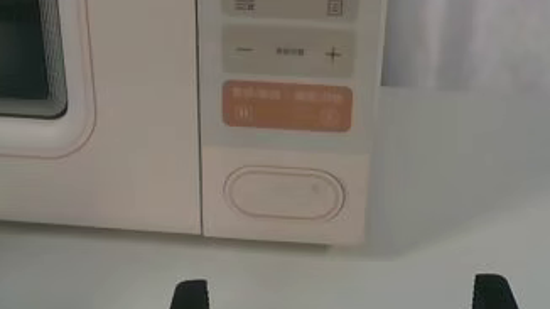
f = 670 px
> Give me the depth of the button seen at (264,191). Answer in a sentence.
It's 12.7 inches away.
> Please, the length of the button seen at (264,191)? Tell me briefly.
Somewhere around 2.2 inches.
